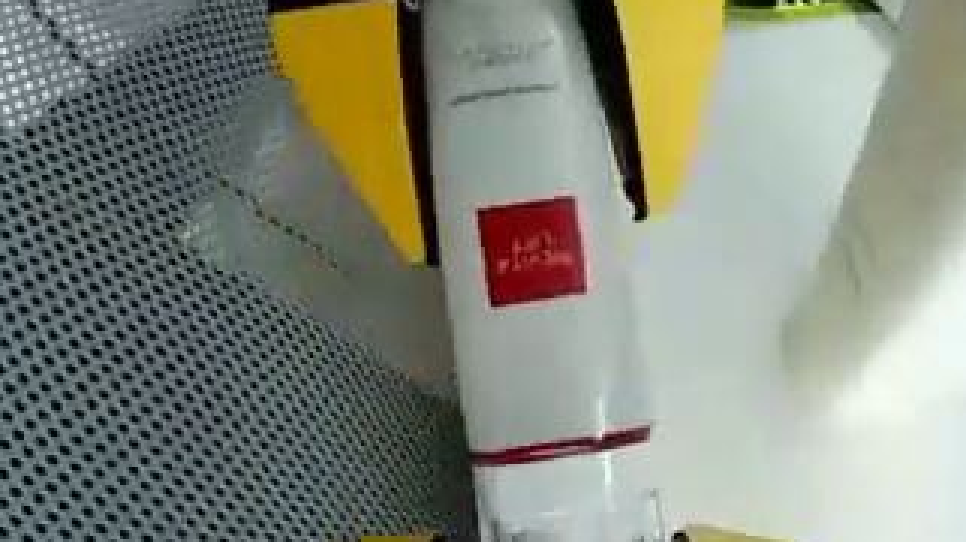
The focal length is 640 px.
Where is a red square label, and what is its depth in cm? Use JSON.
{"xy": [531, 239], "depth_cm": 9.2}
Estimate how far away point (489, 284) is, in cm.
9.2
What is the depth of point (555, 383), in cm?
9.0
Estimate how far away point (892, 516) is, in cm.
13.1
